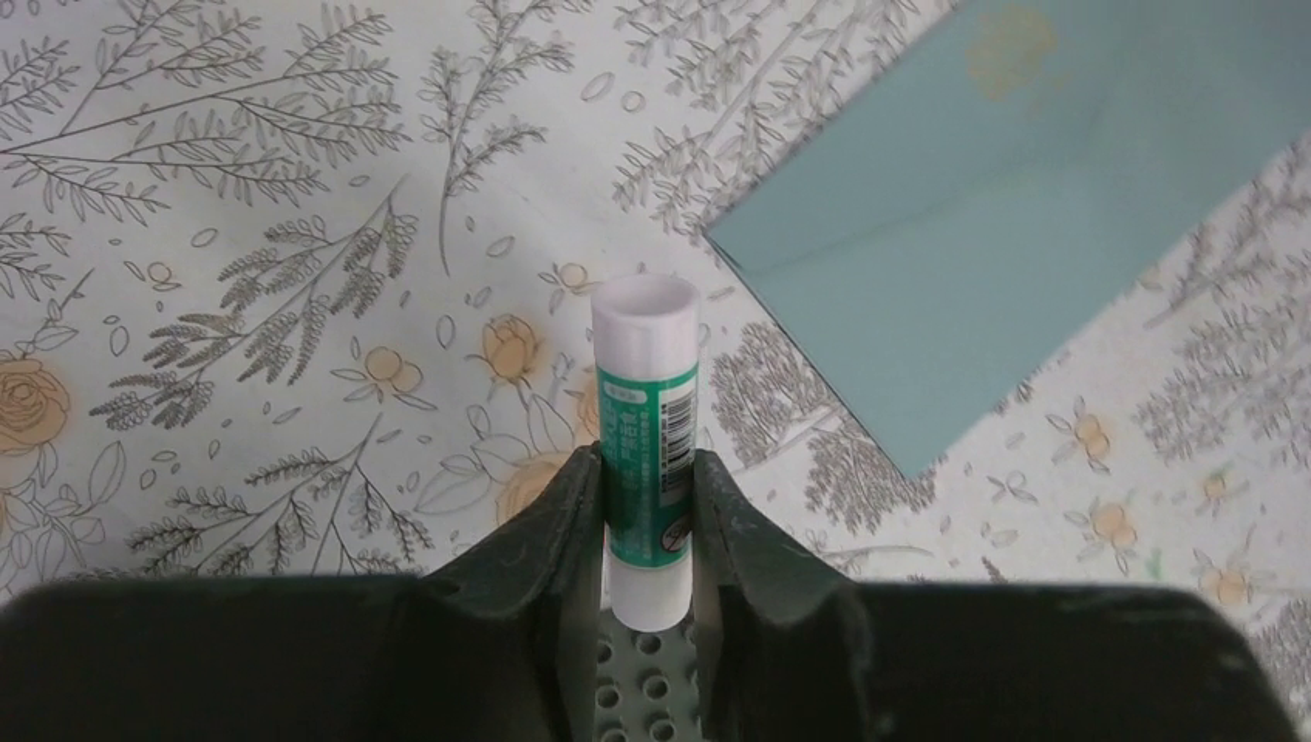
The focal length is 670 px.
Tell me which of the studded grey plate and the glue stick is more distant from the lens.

the studded grey plate

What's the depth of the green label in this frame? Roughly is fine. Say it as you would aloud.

twelve centimetres

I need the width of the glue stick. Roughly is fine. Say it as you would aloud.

two centimetres

